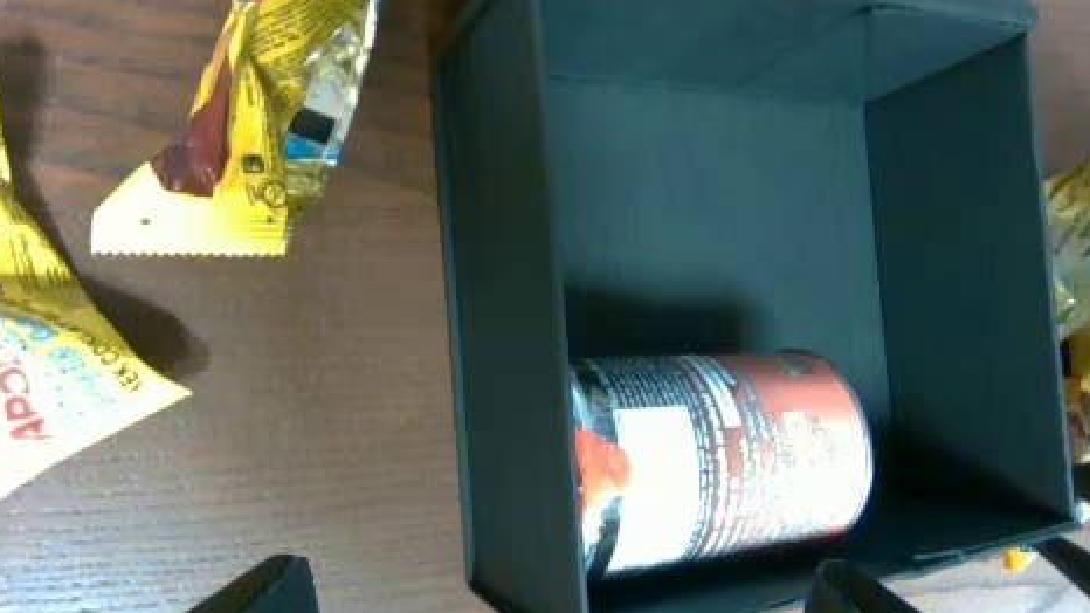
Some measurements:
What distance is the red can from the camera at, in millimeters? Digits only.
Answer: 215
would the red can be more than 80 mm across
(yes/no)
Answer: no
